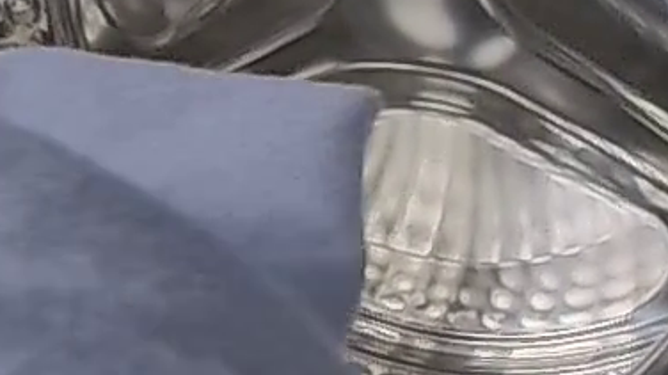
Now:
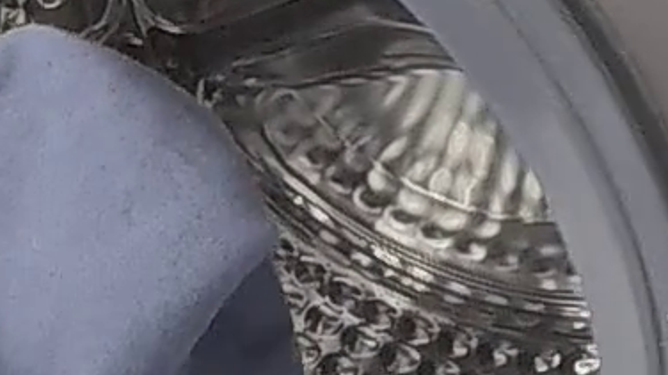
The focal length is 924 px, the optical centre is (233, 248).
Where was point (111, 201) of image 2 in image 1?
moved
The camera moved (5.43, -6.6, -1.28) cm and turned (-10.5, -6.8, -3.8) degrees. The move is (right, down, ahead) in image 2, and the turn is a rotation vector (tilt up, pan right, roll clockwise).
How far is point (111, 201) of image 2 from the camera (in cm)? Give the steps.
In image 1: it moved, so can't triangulate
Depth by eye ~ 18.1 cm
